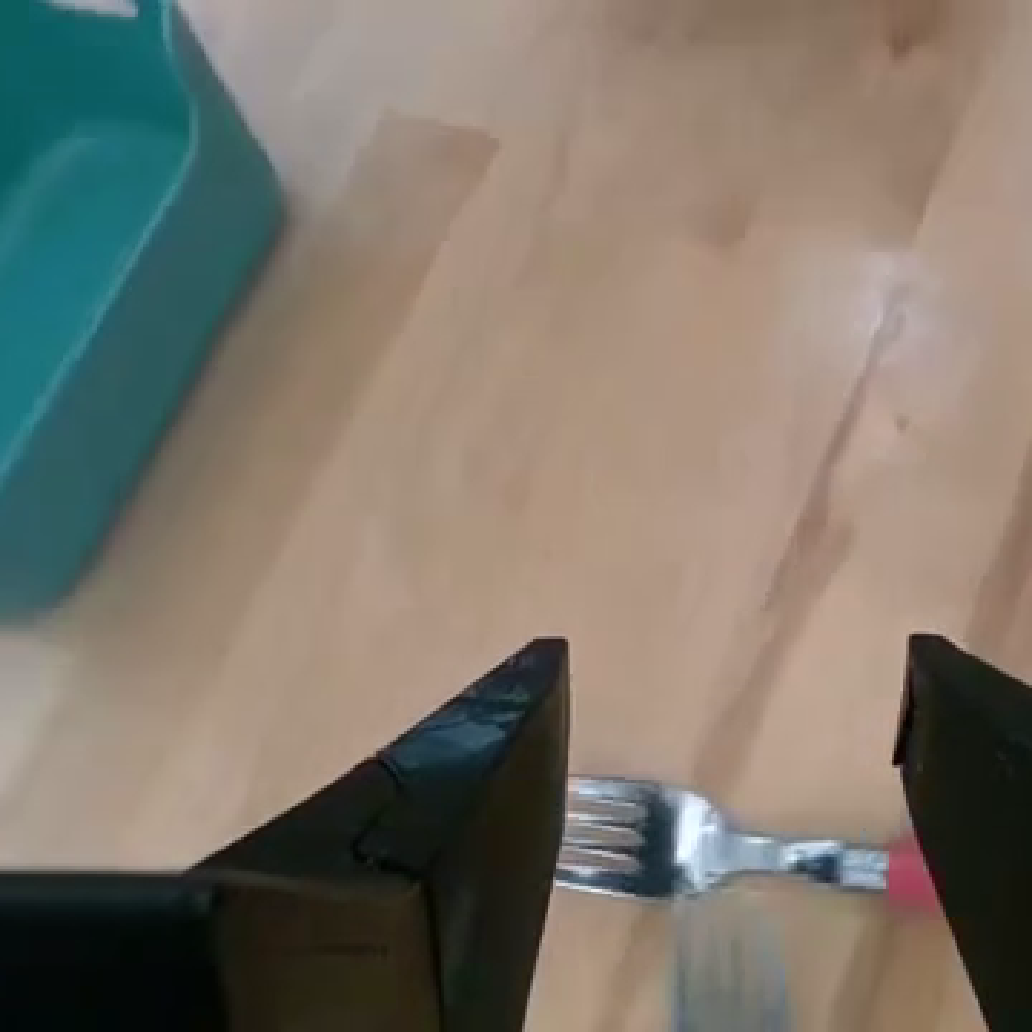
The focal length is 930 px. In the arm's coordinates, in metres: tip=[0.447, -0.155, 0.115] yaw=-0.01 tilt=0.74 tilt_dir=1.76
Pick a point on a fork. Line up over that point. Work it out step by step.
Fork: pixel (655, 847)
Spot straight below the gripper: (767, 784)
Error right in the picture ~ -0.026 m
Error up in the picture ~ -0.013 m
Picture right, in the arm's axes = (cos(yaw), sin(yaw)) = (cos(-0.01), sin(-0.01)) = (1.000, -0.010)
Picture up, in the arm's axes = (-sin(yaw), cos(yaw)) = (0.010, 1.000)
Move = error right * picture right + error up * picture up = -0.026 * (1.000, -0.010) + (-0.013) * (0.010, 1.000) = (-0.026, -0.013) m
Target = tip + move = (0.447, -0.155) + (-0.026, -0.013) = (0.421, -0.168) m
Length of the move = sqrt((-0.026)**2 + (-0.013)**2) = 0.029 m
Lined up before the move (within 0.02 m)? 0.029 >= 0.02, so no
